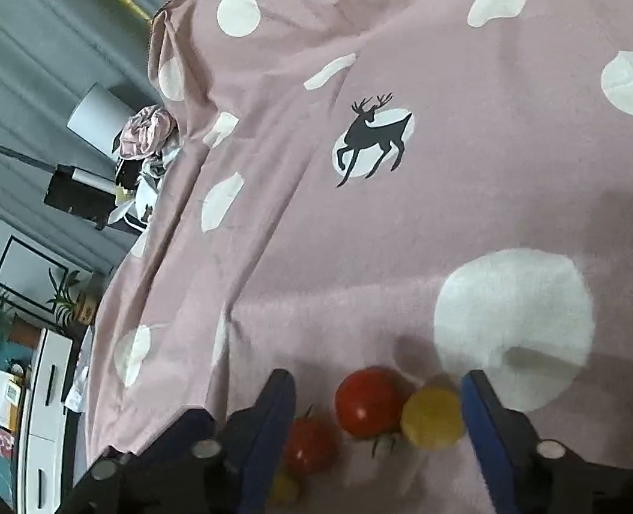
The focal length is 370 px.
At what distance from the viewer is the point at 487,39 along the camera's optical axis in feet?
0.773

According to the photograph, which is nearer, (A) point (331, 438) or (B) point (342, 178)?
(A) point (331, 438)

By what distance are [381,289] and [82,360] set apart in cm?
99.6

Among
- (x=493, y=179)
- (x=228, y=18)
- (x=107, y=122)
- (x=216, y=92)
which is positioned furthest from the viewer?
(x=107, y=122)

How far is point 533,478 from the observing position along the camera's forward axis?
0.197ft

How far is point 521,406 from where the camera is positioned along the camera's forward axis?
0.393ft

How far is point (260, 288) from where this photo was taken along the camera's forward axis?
0.218 metres

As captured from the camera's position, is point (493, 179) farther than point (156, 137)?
No

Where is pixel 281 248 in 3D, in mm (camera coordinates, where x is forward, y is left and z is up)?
(244, 24, 6)

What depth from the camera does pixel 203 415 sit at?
0.446 ft

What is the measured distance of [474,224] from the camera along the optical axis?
0.551ft

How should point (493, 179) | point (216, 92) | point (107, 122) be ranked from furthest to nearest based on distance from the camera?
point (107, 122)
point (216, 92)
point (493, 179)

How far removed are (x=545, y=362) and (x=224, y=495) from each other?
4.69 inches

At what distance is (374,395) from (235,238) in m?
0.202

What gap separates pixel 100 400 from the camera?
1.165ft

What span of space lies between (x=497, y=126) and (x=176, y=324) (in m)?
0.300

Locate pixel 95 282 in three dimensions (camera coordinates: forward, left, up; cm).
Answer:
(201.5, 141.1, -12.7)

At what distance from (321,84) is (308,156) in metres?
0.122

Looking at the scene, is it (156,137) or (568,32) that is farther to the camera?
(156,137)

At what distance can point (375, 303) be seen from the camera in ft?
0.527

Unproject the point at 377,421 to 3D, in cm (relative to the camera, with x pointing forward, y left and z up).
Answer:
(14.0, -2.4, -6.8)

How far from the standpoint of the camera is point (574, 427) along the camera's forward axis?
0.329 ft

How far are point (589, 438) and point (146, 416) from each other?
1.104 ft
